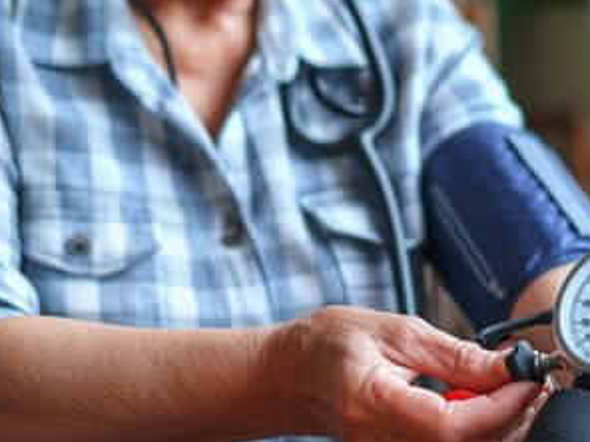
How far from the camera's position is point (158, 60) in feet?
4.06

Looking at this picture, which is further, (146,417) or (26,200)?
(26,200)

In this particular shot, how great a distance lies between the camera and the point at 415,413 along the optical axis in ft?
2.60

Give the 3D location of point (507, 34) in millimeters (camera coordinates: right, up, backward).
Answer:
(401, 353, -2985)

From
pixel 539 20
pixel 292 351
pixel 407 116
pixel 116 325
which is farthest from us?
pixel 539 20

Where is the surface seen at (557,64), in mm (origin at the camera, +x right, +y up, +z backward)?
(478, 285, -2872)

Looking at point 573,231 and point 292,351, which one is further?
point 573,231

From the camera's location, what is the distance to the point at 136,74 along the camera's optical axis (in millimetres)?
1187

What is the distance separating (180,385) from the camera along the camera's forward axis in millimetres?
919

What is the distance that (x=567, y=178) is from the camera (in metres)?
1.20

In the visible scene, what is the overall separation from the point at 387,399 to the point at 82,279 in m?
0.39

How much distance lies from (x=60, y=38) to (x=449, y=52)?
318mm

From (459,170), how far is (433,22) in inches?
6.0

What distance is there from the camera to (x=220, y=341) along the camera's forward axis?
914 millimetres

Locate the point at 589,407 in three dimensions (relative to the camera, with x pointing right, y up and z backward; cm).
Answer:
(15, -9, -79)

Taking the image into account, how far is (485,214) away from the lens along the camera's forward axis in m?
1.19

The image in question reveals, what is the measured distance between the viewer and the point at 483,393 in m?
0.83

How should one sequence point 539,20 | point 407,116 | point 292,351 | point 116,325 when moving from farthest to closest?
point 539,20, point 407,116, point 116,325, point 292,351

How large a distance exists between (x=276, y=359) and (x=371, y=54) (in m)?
0.43

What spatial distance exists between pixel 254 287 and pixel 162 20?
9.4 inches

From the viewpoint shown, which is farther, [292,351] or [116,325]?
[116,325]

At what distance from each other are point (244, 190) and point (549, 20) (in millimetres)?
1813

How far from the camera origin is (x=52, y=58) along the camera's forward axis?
118cm
